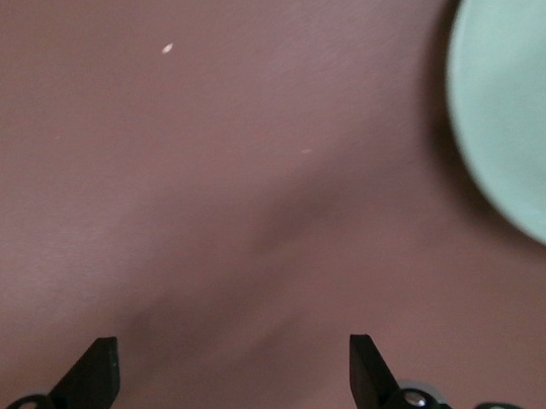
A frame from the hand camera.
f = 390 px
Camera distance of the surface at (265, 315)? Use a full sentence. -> From where the picture was taken, the surface at (265, 315) is about 24.3 cm away.
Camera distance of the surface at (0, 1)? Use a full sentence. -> From where the picture was taken, the surface at (0, 1) is about 21.3 cm away.
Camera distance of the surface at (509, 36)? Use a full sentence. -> From where the picture was taken, the surface at (509, 36) is about 21.2 cm away.
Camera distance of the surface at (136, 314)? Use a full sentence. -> From where the picture was taken, the surface at (136, 314) is about 24.4 cm away.
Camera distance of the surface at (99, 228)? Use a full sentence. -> From where the picture was taken, the surface at (99, 228) is about 23.5 cm away.
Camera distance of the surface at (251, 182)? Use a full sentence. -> From where the picture was taken, the surface at (251, 182) is about 22.9 cm away.
